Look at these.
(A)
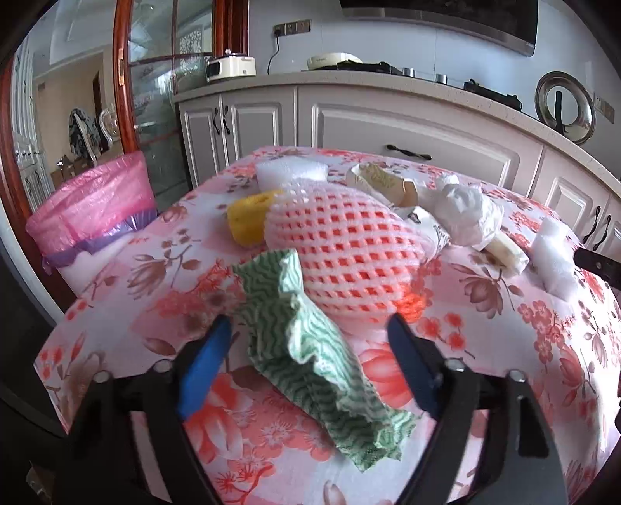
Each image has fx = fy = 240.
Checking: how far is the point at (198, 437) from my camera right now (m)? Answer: 0.096m.
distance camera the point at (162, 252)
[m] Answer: 0.221m.
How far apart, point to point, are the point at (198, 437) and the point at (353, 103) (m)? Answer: 0.731m.
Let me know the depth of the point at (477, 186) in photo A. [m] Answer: 0.397m.
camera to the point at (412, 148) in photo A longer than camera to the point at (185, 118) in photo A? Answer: No.
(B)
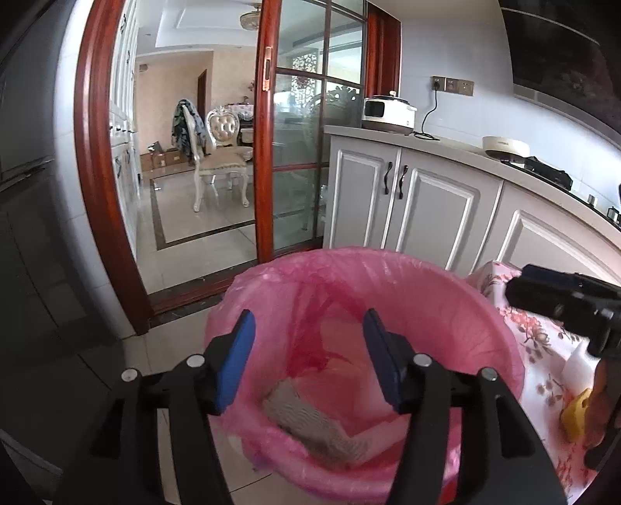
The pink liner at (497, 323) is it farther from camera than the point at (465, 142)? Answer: No.
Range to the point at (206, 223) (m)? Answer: 1.898m.
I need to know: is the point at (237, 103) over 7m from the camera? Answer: No.
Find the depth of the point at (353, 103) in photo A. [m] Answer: 0.565m.
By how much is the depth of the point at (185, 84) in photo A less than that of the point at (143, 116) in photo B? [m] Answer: 2.268m.
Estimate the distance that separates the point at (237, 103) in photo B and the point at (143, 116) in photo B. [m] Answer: 1.997m.
